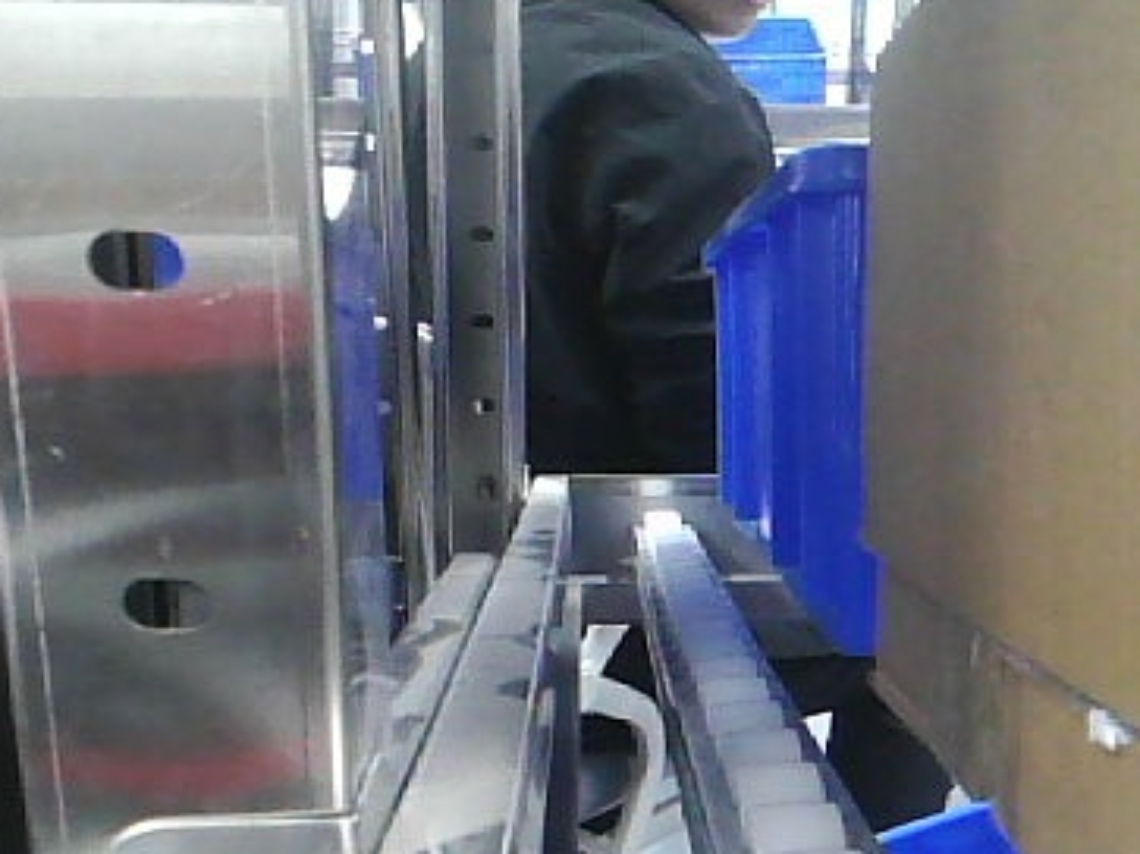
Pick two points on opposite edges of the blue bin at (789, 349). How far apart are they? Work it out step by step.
Real size: about 16.7 cm
Opposite edges: (785, 165), (795, 589)
Size in pixels = sqrt((795 - 785)^2 + (589 - 165)^2) = 424 px
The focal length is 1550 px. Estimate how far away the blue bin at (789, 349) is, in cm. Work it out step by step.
Distance = focal length * real size / size in pixels = 1550 * 16.7 / 424 = 61.0 cm
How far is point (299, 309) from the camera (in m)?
0.221
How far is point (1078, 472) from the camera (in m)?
0.282
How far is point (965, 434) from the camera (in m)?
0.365
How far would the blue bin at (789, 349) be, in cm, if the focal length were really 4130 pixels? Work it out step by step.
Distance = focal length * real size / size in pixels = 4130 * 16.7 / 424 = 162.7 cm
